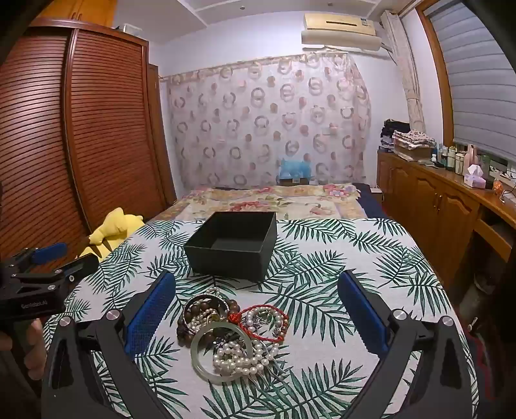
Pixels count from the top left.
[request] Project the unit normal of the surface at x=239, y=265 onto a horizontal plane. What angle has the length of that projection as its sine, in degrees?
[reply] ~90 deg
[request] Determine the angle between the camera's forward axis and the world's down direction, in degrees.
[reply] ~66 deg
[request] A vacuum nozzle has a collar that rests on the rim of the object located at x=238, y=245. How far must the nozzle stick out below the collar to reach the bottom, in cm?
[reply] ~5.4 cm
